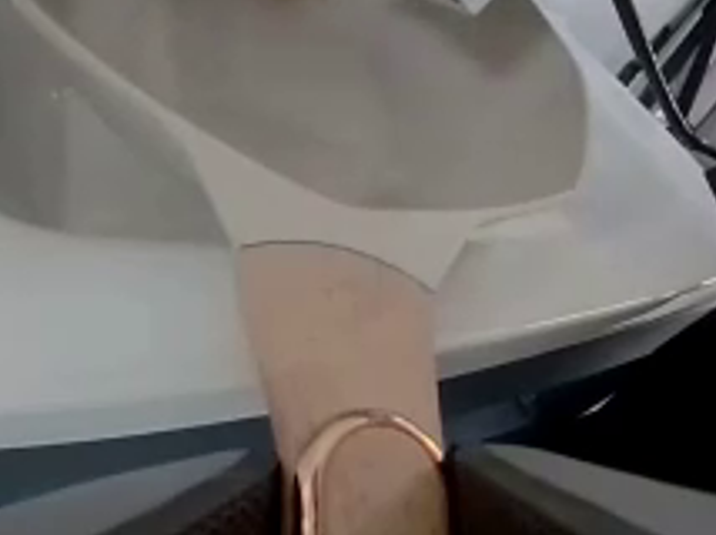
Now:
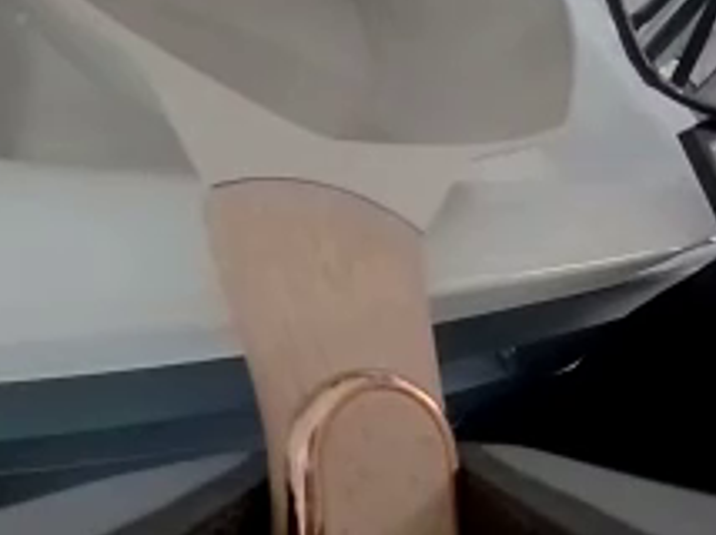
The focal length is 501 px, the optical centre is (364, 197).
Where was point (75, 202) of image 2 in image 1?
[127, 272]
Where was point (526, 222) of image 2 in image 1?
[538, 275]
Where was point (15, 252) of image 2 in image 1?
[73, 320]
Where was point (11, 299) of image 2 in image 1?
[73, 363]
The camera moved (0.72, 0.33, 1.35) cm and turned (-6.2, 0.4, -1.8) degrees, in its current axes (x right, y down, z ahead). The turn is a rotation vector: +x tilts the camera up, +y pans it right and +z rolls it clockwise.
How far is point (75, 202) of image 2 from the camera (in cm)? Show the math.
In image 1: (127, 272)
Lens distortion: too large to triangulate
Depth by eye ≈ 12.1 cm
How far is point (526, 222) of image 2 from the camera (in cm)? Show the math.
In image 1: (538, 275)
Lens distortion: small
Corrected for the turn = (538, 275) rotated by (6.2, -0.4, 1.8) degrees = (530, 225)
Parallax in x = 530 - 526 = 4 px, too small to triangulate
Depth by eye ≈ 22.2 cm
